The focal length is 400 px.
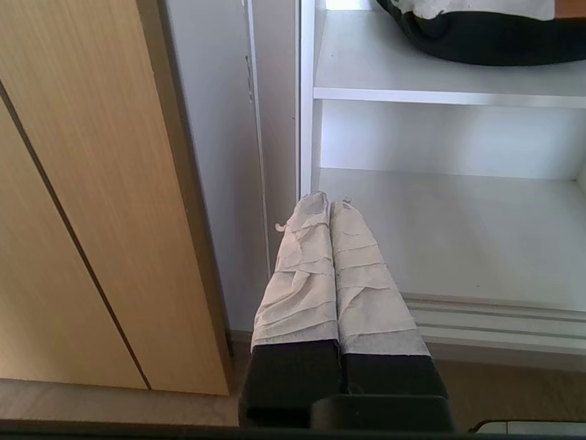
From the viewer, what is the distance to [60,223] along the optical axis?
49.4cm

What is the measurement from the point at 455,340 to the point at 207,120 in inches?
25.51

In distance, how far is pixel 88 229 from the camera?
1.631 feet

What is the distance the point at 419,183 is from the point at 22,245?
35.78 inches

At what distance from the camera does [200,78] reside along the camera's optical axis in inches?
18.56

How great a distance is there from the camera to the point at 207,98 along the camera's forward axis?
487 millimetres

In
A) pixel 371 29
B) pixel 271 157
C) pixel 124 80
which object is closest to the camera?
pixel 124 80

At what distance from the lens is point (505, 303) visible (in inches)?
33.22

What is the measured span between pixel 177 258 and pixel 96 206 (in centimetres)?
11.7

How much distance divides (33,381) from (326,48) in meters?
0.865

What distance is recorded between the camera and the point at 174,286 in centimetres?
55.8

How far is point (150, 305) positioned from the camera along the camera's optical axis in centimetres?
59.5

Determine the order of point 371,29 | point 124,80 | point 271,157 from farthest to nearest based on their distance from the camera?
1. point 371,29
2. point 271,157
3. point 124,80

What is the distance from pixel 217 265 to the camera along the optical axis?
26.85 inches

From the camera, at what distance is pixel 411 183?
1.084m

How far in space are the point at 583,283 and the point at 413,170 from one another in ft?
1.569

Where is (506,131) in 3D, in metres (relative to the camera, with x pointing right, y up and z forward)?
(0.555, 0.231, 1.051)

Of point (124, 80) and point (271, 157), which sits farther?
point (271, 157)

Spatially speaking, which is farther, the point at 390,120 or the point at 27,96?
the point at 390,120

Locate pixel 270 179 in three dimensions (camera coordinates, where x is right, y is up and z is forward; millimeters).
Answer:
(-33, 57, 571)

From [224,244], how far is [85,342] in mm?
306

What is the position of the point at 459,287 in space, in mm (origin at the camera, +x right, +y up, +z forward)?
(357, -145, 865)

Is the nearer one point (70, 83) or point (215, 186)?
point (70, 83)
